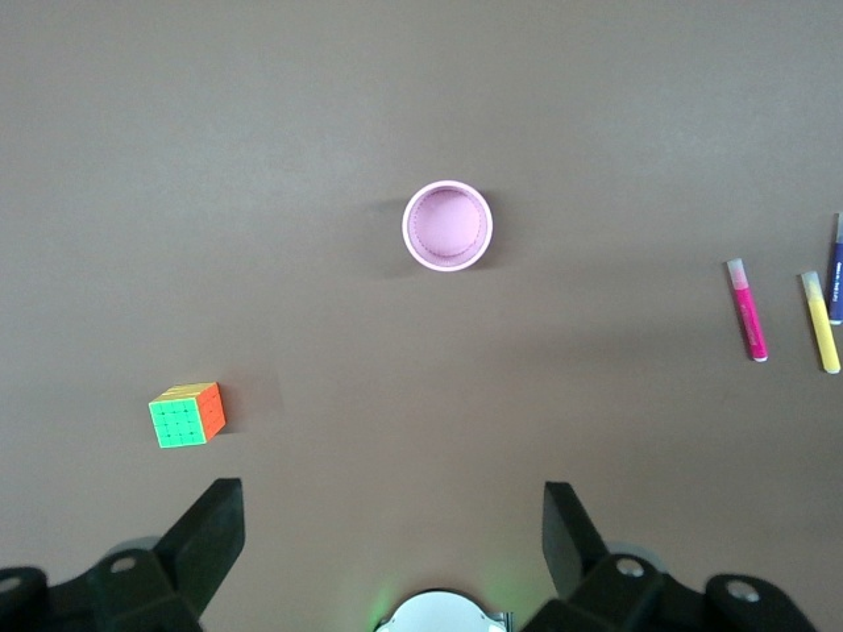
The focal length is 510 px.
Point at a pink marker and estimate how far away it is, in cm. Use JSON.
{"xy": [747, 311], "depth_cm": 60.3}
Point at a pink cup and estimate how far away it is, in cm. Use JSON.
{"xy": [448, 228], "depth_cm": 59.8}
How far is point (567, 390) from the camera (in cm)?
64.0
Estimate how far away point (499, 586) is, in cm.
70.4
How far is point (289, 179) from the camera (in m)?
0.599
